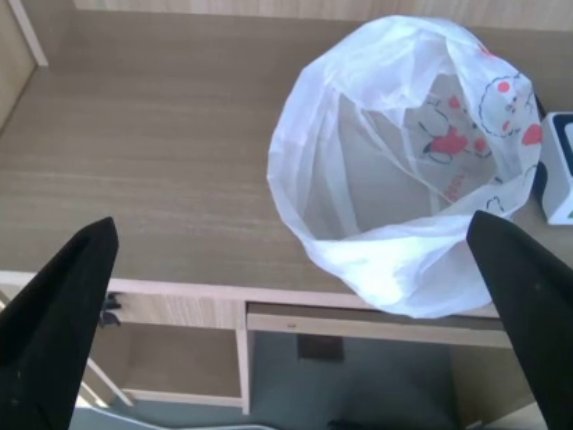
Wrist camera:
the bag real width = 24.8 cm
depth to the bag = 53.0 cm
